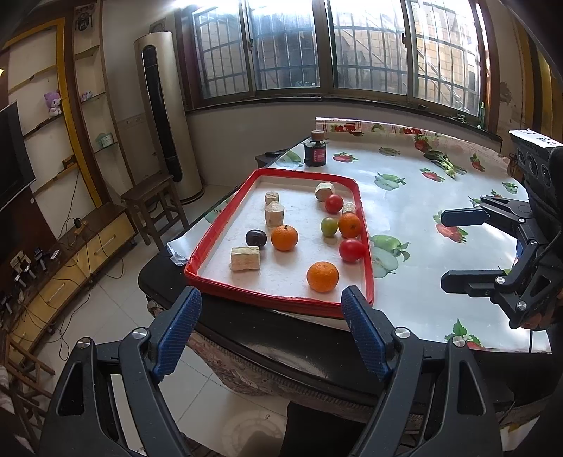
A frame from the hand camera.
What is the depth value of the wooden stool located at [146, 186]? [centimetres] Estimated at 138.6 cm.
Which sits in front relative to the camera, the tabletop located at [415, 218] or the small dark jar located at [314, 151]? It's the tabletop.
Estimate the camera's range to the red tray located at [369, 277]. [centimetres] About 21.8 cm.
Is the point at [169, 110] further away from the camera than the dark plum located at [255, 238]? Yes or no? Yes
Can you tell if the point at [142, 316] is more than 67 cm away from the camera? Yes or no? Yes
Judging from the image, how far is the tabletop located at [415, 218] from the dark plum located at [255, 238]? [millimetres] The distance is about 296 mm.
